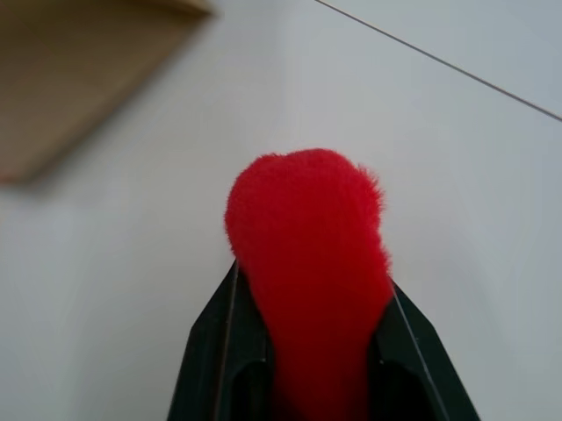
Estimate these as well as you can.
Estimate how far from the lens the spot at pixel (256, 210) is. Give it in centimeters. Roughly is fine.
Somewhere near 7cm.
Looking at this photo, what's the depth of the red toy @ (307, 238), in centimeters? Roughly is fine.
The red toy @ (307, 238) sits about 6cm away.
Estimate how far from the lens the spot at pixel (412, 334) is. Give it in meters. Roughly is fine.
Depth: 0.06m.
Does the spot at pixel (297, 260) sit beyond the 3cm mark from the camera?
yep
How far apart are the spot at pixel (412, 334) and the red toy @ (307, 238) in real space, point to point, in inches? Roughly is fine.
Roughly 1in.
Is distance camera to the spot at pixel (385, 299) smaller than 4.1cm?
nope
